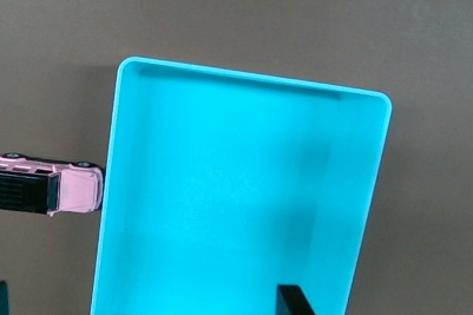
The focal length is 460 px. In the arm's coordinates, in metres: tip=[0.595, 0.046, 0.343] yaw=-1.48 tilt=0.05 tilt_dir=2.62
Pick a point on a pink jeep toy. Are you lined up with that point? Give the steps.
Pink jeep toy: pixel (14, 182)
Going straight down, the gripper lands at: (171, 136)
Gap right in the picture: about -0.155 m
Gap up in the picture: about -0.037 m
Picture right, in the arm's axes = (cos(yaw), sin(yaw)) = (cos(-1.48), sin(-1.48)) = (0.091, -0.996)
Picture up, in the arm's axes = (-sin(yaw), cos(yaw)) = (0.996, 0.091)
Move = gap right * picture right + gap up * picture up = -0.155 * (0.091, -0.996) + (-0.037) * (0.996, 0.091) = (-0.051, 0.151) m
Goal = tip + move = (0.595, 0.046) + (-0.051, 0.151) = (0.544, 0.197) m
Distance to move = sqrt((-0.051)^2 + 0.151^2) = 0.159 m
Lined up (within 0.02 m)? 0.159 >= 0.02, so no
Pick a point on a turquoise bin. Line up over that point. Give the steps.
Turquoise bin: pixel (242, 174)
Going straight down, the gripper lands at: (171, 136)
Gap right in the picture: about 0.076 m
Gap up in the picture: about -0.042 m
Picture right, in the arm's axes = (cos(yaw), sin(yaw)) = (cos(-1.48), sin(-1.48)) = (0.091, -0.996)
Picture up, in the arm's axes = (-sin(yaw), cos(yaw)) = (0.996, 0.091)
Move = gap right * picture right + gap up * picture up = 0.076 * (0.091, -0.996) + (-0.042) * (0.996, 0.091) = (-0.035, -0.080) m
Goal = tip + move = (0.595, 0.046) + (-0.035, -0.080) = (0.560, -0.034) m
Distance to move = sqrt((-0.035)^2 + (-0.080)^2) = 0.087 m
Lined up before moving (within 0.02 m)? 0.087 >= 0.02, so no
